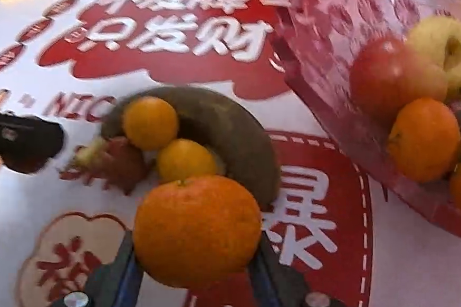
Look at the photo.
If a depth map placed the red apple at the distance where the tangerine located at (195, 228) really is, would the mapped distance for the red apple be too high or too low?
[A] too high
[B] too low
[B]
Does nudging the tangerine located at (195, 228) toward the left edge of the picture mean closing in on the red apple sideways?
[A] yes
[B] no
[B]
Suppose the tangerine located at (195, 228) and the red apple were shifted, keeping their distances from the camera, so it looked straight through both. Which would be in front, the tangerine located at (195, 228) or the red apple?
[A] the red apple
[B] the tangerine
[B]
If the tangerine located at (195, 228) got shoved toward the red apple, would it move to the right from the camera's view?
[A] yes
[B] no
[A]
